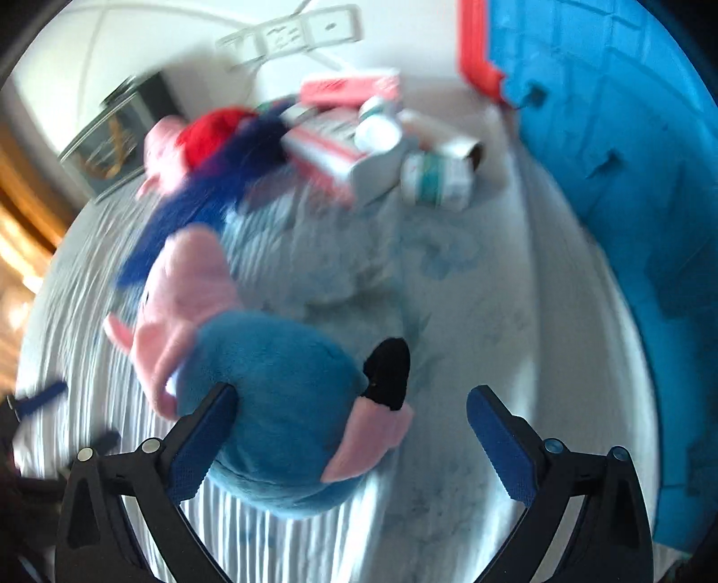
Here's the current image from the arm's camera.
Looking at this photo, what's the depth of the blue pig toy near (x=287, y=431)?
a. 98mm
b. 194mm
a. 98mm
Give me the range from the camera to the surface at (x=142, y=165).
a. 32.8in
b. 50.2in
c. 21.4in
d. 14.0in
d. 14.0in
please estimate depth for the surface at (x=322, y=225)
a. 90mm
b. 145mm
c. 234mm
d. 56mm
c. 234mm
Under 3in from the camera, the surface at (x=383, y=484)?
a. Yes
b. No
b. No
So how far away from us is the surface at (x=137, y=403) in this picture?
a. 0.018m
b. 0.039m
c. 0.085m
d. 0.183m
d. 0.183m
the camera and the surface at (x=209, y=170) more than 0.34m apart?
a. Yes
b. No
b. No
